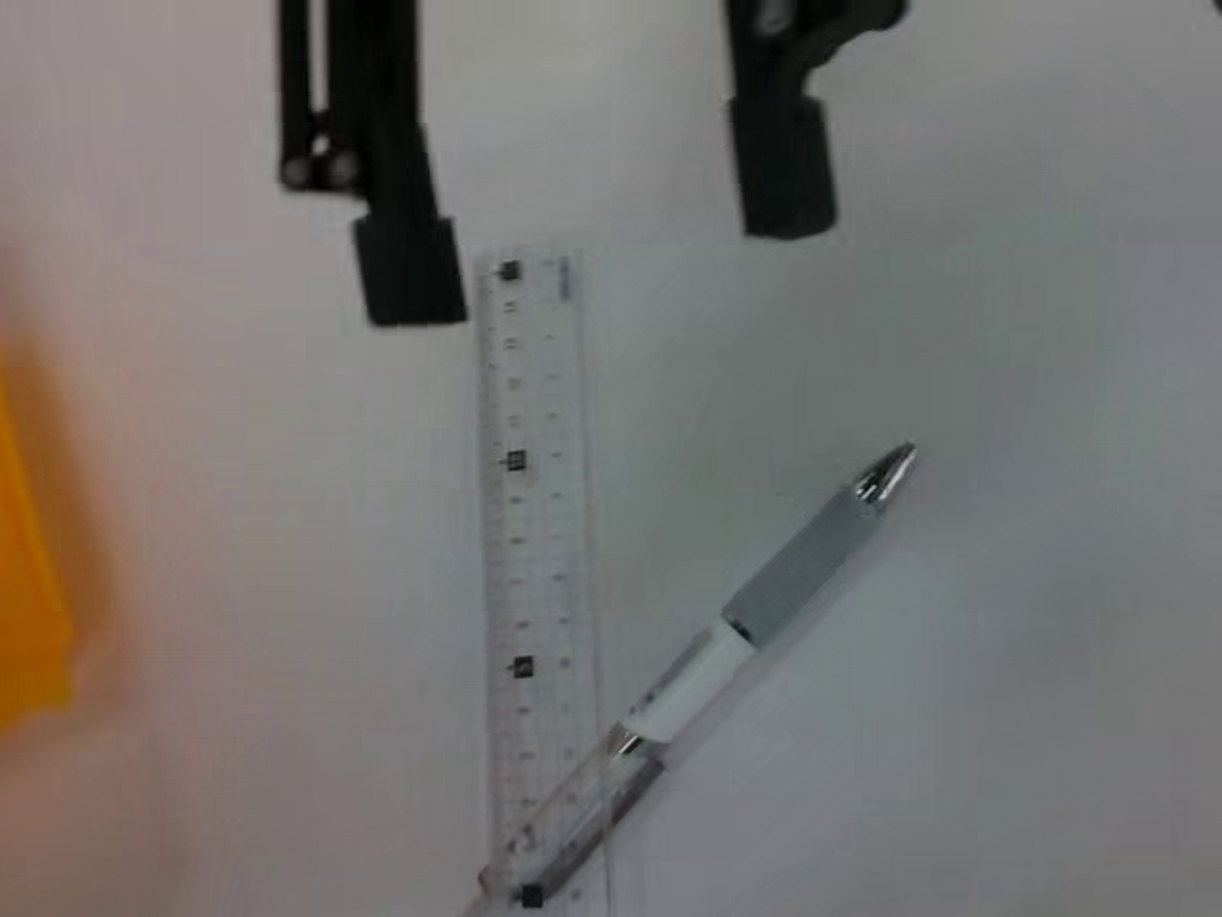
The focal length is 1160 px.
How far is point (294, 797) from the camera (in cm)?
30.1
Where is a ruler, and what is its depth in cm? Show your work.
Location: (545, 725)
Edge pixels: (531, 250), (547, 796)
Size in pixels = sqrt((547 - 531)^2 + (796 - 250)^2) = 546 px
Actual size ≈ 13.7 cm
Depth = focal length * actual size / size in pixels = 1160 * 13.7 / 546 = 29.1 cm
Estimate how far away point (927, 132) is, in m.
0.275
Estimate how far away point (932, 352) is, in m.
0.267
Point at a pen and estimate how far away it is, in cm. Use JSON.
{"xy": [566, 830], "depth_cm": 27.0}
